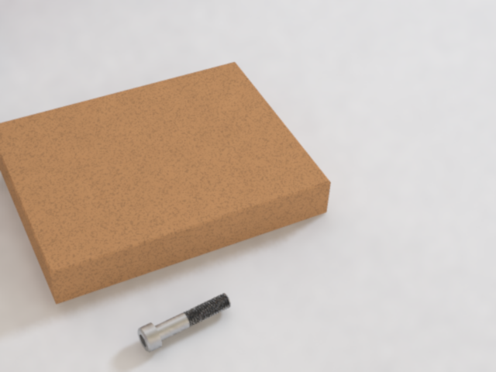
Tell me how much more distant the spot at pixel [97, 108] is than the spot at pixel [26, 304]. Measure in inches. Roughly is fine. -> Measured from the camera, the spot at pixel [97, 108] sits behind the spot at pixel [26, 304] by 3 inches.
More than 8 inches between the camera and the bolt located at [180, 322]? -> yes
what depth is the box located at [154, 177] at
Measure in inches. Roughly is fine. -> As far as I can tell, the box located at [154, 177] is 18 inches from the camera.
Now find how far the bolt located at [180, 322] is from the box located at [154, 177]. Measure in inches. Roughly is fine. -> The Euclidean distance from the box located at [154, 177] to the bolt located at [180, 322] measures 3 inches.
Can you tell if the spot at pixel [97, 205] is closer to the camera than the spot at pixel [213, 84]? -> yes
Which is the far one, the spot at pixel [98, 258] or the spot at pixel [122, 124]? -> Of the spot at pixel [98, 258] and the spot at pixel [122, 124], the one sitting further away is the spot at pixel [122, 124].
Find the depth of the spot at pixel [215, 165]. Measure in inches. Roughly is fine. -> The distance from the camera to the spot at pixel [215, 165] is 18 inches.
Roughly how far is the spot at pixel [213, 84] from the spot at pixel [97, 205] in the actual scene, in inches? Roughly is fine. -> The distance separating the spot at pixel [213, 84] and the spot at pixel [97, 205] is roughly 5 inches.
